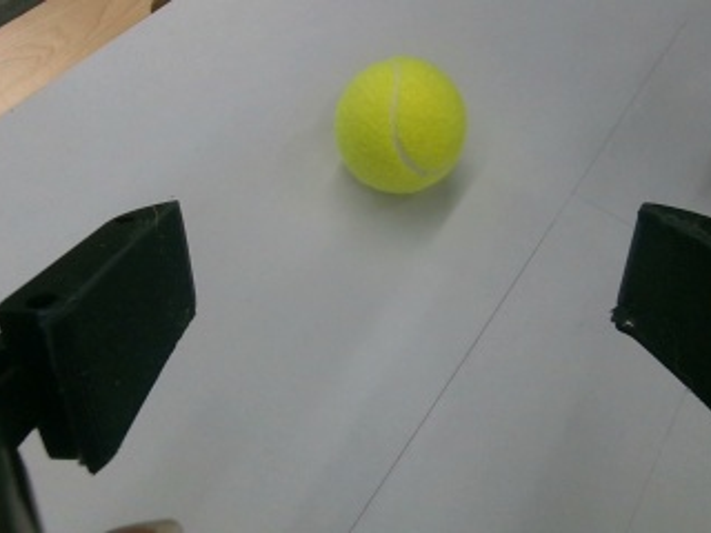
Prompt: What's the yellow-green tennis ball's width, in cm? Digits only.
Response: 6.1

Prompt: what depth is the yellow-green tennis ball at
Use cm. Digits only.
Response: 21.5

